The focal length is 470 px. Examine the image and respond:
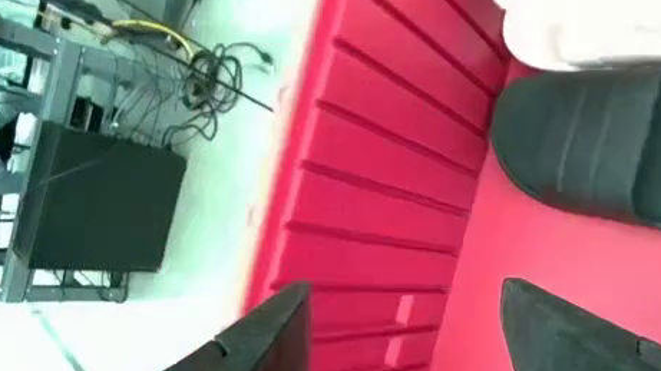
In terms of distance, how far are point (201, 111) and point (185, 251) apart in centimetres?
67.6

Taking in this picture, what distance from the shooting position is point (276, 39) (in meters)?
2.048

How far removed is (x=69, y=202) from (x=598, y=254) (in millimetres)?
2056

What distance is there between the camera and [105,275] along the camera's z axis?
233.2cm

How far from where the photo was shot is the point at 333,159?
0.244m

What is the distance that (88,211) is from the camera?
1.988 m

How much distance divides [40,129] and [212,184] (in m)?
0.717

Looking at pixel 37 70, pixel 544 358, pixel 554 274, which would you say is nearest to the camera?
pixel 544 358

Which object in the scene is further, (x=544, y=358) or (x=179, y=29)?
(x=179, y=29)

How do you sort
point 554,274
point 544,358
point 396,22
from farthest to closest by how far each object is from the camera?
point 554,274 > point 396,22 > point 544,358

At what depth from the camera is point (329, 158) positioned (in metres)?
0.242

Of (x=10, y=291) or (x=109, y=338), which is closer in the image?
(x=10, y=291)

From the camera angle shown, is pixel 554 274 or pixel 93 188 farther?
pixel 93 188

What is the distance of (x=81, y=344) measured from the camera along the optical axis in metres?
2.787

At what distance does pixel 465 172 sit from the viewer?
1.117ft

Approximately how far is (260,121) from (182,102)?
621 millimetres

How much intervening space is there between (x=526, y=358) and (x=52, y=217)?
7.030 feet

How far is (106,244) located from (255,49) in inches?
42.05

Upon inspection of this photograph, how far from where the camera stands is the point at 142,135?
2.517 meters

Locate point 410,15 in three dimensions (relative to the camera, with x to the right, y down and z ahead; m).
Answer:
(0.046, -0.097, 0.268)

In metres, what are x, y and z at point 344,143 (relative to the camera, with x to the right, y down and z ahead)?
(0.008, -0.022, 0.248)

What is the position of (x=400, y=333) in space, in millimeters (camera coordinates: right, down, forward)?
(49, 103, 315)

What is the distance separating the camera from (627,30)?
0.844ft
